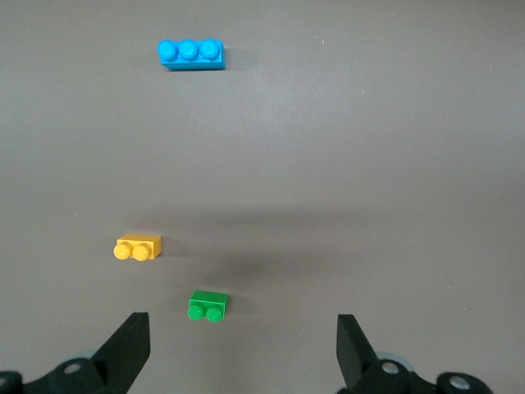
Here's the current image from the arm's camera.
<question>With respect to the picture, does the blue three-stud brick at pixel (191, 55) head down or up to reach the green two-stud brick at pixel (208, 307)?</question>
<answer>Down</answer>
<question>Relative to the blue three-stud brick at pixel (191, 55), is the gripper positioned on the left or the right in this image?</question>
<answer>Right</answer>
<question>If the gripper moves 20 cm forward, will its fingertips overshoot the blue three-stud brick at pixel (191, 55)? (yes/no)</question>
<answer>No</answer>
